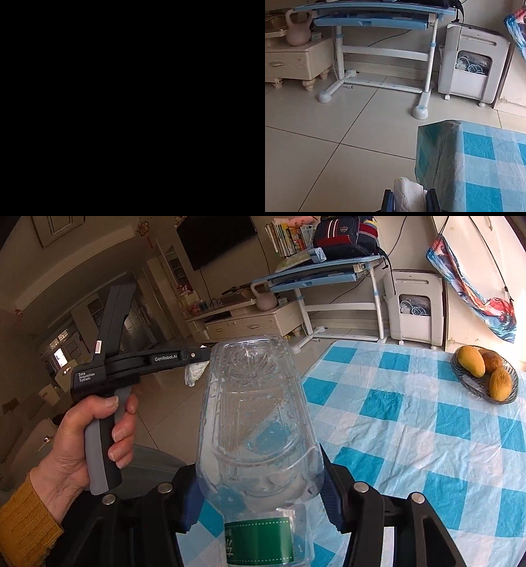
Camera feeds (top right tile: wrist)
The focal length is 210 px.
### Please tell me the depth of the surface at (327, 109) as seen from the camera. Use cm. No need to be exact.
Approximately 118 centimeters.

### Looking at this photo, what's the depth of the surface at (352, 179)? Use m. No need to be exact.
Approximately 0.78 meters.

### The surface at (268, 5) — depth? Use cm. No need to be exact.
Approximately 147 centimeters.

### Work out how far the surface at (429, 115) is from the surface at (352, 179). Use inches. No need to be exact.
Approximately 23 inches.

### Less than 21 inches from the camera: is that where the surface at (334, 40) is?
No.

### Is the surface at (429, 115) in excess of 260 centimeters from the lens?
No.

